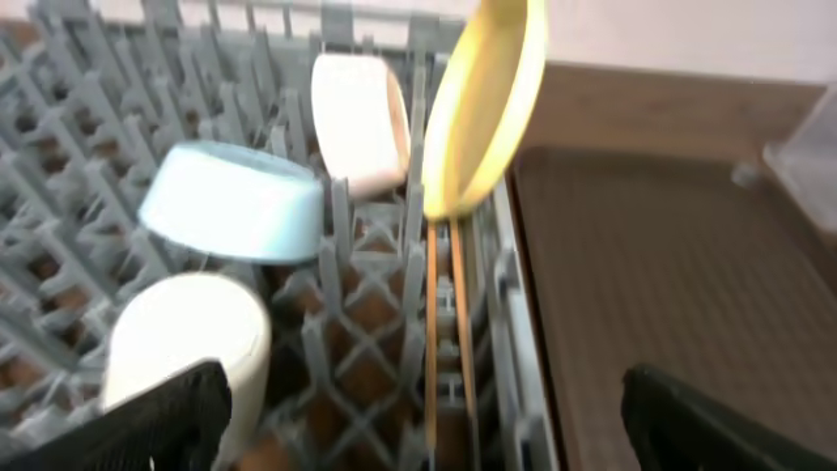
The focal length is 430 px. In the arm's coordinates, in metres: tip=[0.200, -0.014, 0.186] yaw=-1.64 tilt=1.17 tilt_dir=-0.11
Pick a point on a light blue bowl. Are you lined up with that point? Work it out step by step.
Light blue bowl: at (233, 198)
Going straight down, the gripper lands: below the image
Offset right in the image ≈ -0.099 m
Offset up in the image ≈ 0.135 m
Image right, in the arm's axes = (cos(yaw), sin(yaw)) = (cos(-1.64), sin(-1.64)) = (-0.069, -0.998)
Image up, in the arm's axes = (-sin(yaw), cos(yaw)) = (0.998, -0.069)
Move = offset right * image right + offset up * image up = -0.099 * (-0.069, -0.998) + 0.135 * (0.998, -0.069) = (0.142, 0.089) m
Goal = tip + move = (0.200, -0.014) + (0.142, 0.089) = (0.342, 0.075) m
Length of the move = sqrt(0.142^2 + 0.089^2) = 0.168 m
Lined up (within 0.02 m)? 0.168 >= 0.02, so no
